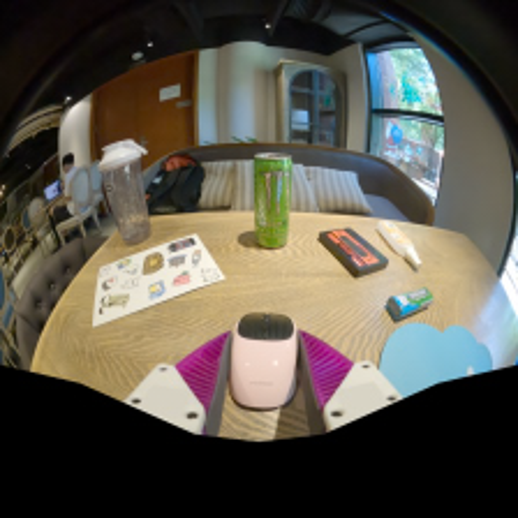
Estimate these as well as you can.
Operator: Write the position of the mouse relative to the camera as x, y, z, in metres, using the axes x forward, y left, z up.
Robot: (0.117, -0.002, -0.081)
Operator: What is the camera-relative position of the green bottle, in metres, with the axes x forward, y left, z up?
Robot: (0.281, -0.018, 0.105)
